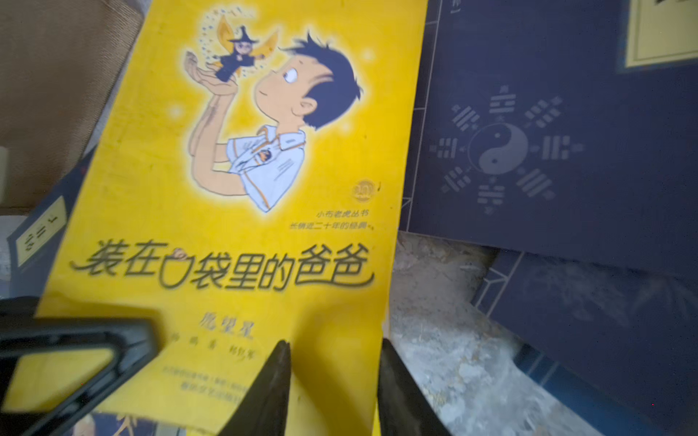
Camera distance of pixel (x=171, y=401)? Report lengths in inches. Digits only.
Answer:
4.0
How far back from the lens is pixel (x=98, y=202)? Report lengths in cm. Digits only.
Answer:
12.7
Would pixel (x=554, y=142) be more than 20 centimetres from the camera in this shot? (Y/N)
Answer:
N
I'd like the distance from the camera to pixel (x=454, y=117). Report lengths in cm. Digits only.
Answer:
13.3
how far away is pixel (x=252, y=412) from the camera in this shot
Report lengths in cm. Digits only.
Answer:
6.2
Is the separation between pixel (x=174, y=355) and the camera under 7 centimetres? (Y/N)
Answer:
N
